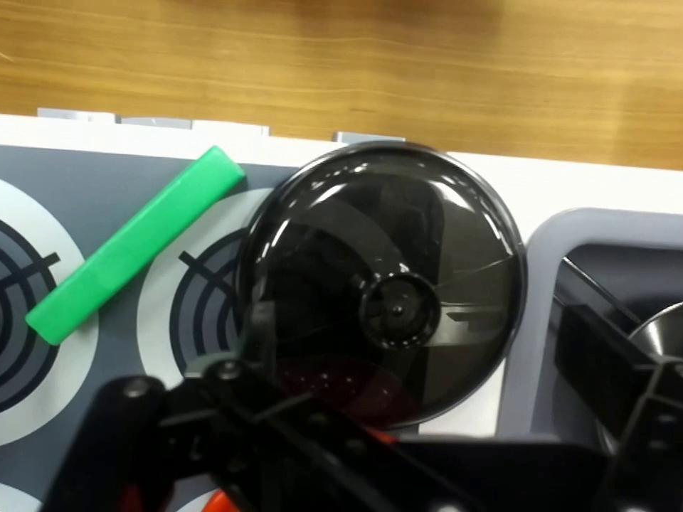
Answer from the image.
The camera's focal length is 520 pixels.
Q1. Depth to the spot at (271, 111), please.
A1. 70.8 cm

Q2. Estimate how far from the lens the sink near (538, 284) is.
A2. 22.6 cm

Q3. how far away is the spot at (626, 404) from the camera in this shot
A3. 13.1 cm

Q4. how far away is the spot at (321, 445) from the camera in this shot
A4. 8.6 cm

Q5. does the spot at (163, 428) sit further than 20 cm away from the lens
A5. no

Q6. Find the distance between the spot at (337, 380) and the camera.
A6. 21.4 cm

